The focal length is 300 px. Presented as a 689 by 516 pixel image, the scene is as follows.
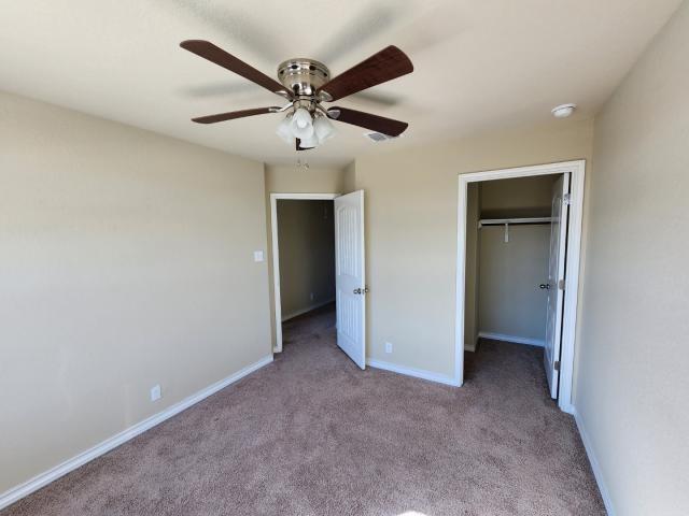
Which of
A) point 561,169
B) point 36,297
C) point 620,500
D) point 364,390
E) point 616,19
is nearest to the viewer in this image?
point 616,19

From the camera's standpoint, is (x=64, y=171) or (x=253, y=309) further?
(x=253, y=309)

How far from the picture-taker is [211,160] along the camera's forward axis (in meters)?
2.82

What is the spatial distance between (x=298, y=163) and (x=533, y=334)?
365 cm

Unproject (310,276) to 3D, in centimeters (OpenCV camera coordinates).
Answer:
(-65, 36, 575)

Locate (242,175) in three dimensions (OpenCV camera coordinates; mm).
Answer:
(-1062, -859, 3146)

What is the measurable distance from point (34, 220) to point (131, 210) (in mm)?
537

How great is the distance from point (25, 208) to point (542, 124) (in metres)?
3.49

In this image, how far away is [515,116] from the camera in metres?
2.15

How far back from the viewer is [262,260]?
11.3 ft

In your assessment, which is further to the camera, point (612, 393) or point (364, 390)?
point (364, 390)

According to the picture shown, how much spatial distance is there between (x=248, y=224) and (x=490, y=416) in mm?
2882

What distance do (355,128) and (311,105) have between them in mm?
1010

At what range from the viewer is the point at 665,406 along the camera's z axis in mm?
1135

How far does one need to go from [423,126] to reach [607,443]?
2.33 metres

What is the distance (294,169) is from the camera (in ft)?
11.9

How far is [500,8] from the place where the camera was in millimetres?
1109

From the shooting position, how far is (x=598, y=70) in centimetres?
154

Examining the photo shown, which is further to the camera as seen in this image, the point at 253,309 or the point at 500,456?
the point at 253,309

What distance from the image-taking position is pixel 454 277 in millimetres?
2840

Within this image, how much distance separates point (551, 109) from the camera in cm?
201

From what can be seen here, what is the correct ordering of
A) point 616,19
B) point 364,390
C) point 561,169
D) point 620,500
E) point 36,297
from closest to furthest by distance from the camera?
point 616,19
point 620,500
point 36,297
point 561,169
point 364,390

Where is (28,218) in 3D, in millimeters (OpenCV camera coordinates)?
(-1854, -231, 1770)
